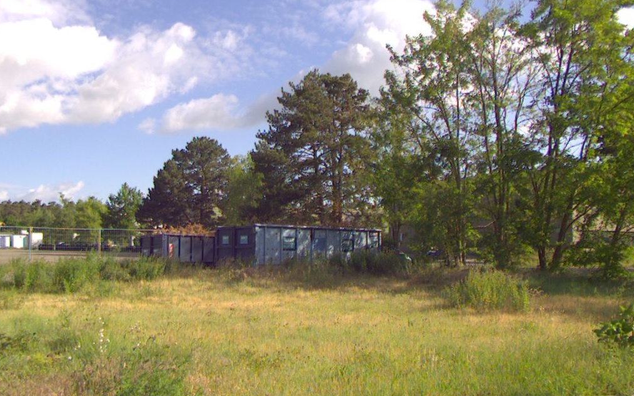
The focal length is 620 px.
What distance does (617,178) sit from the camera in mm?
19629

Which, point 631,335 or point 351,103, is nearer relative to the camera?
point 631,335

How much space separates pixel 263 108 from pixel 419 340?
56003 mm

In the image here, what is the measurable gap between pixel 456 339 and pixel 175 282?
9.76 meters

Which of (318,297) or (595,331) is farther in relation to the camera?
(318,297)

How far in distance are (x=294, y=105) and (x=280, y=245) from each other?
4024cm

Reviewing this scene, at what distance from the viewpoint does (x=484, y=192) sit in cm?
2398

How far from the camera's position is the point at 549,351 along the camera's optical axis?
24.4 feet

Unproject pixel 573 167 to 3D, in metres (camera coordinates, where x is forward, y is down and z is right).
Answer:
(19.37, -0.81, 7.26)

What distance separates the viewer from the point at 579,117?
1881 cm

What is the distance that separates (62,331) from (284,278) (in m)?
10.0

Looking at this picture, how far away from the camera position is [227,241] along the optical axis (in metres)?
22.6

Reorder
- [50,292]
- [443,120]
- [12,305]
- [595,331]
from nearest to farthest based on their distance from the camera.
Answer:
[595,331] < [12,305] < [50,292] < [443,120]

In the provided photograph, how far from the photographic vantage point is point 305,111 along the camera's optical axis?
63.2 meters

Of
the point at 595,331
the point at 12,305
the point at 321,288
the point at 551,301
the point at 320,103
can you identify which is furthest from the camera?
the point at 320,103

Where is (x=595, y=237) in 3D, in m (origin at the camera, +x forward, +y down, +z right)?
(19.26, 1.13, 7.87)

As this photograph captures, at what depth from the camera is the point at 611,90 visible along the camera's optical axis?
1845 centimetres

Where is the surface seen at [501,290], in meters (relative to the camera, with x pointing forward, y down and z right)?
(14.31, 1.98, 3.96)

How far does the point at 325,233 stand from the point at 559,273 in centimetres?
834

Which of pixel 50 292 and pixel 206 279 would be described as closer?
pixel 50 292

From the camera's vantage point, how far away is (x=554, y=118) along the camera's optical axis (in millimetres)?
19542

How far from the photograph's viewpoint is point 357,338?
8719 mm

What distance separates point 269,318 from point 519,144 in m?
12.8
